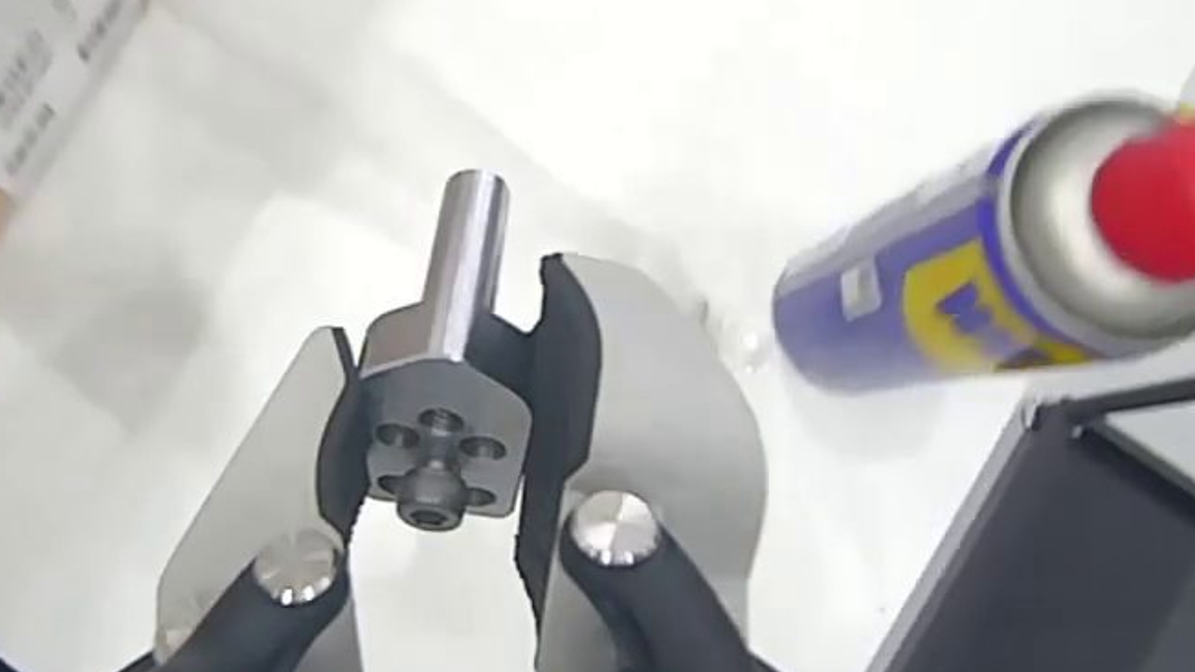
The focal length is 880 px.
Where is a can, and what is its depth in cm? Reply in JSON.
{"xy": [1113, 221], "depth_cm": 19.1}
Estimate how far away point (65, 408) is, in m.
0.363
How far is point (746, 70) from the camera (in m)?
0.375
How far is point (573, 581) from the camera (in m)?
0.087
